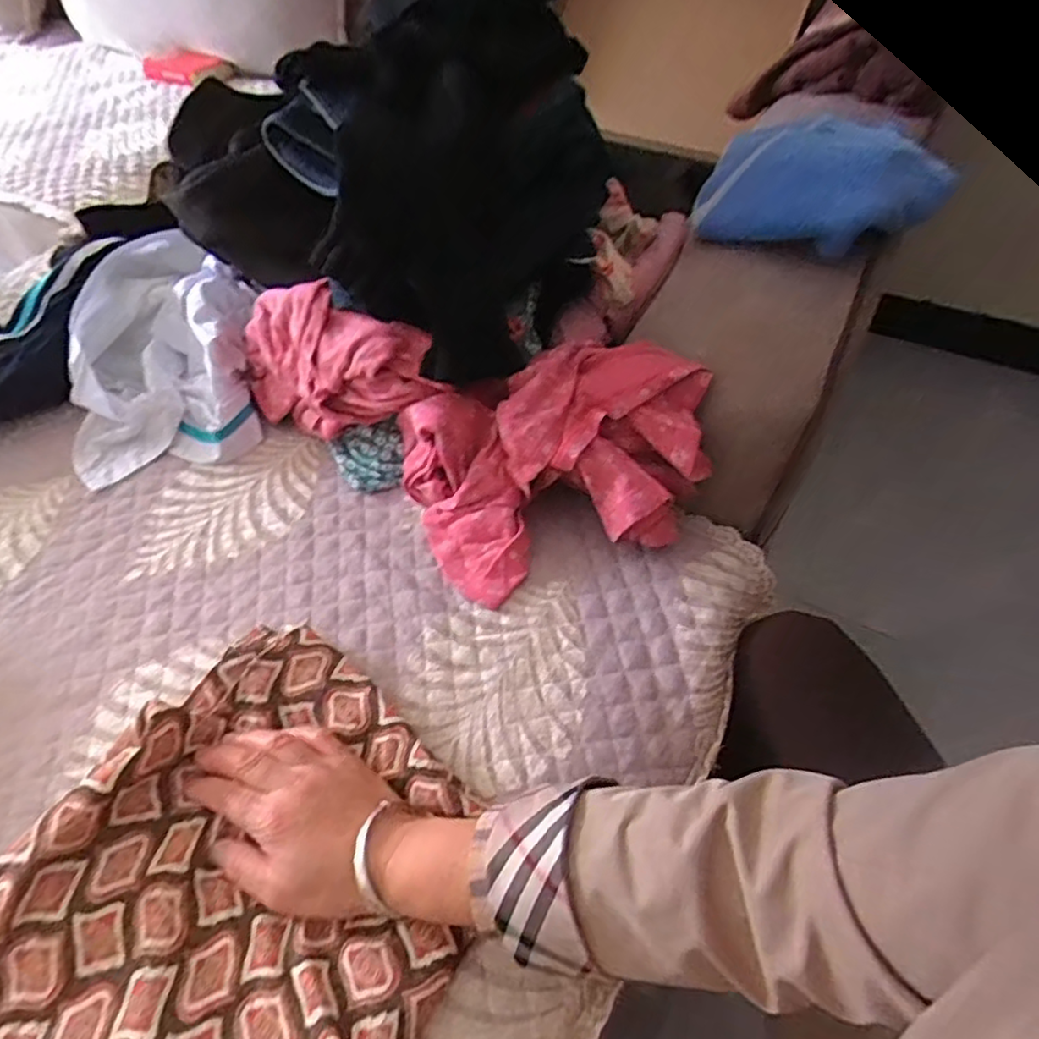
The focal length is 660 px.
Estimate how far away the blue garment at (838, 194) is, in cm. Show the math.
Edge pixels: (714, 168), (948, 198)
Actual span ≈ 22.2 cm
Span in pixels = sqrt((948 - 714)^2 + (198 - 168)^2) = 236 px
Depth = focal length * actual span / span in pixels = 660 * 22.2 / 236 = 62.1 cm
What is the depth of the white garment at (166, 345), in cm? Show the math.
Edge pixels: (151, 233), (151, 463)
Actual span ≈ 23.4 cm
Span in pixels = 463 - 233 = 230 px
Depth = focal length * actual span / span in pixels = 660 * 23.4 / 230 = 67.1 cm
